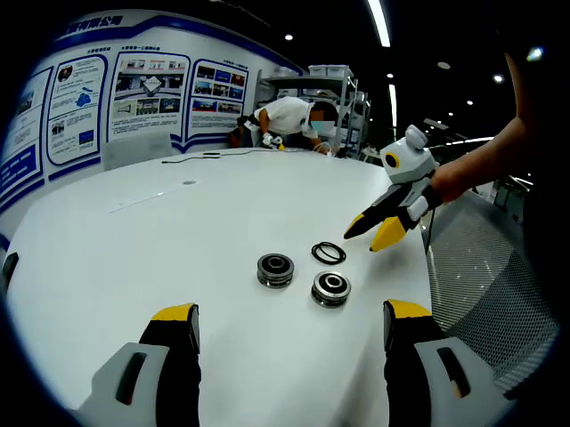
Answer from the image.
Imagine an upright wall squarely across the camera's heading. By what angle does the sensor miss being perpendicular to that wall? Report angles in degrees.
approximately 65°
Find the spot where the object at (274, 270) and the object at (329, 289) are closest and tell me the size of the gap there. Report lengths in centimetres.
approximately 2.4 centimeters
